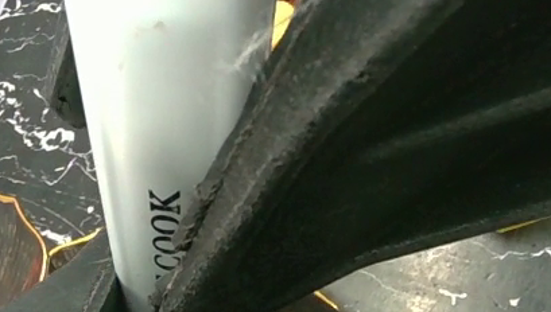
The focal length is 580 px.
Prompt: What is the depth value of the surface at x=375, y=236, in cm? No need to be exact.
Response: 8 cm

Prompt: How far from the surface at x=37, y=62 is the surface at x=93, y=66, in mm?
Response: 618 mm

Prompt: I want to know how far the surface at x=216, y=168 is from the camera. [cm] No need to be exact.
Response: 8 cm

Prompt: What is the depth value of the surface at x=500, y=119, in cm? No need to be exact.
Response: 7 cm

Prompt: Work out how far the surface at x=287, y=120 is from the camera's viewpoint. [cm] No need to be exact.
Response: 6 cm

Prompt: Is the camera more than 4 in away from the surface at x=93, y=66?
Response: no

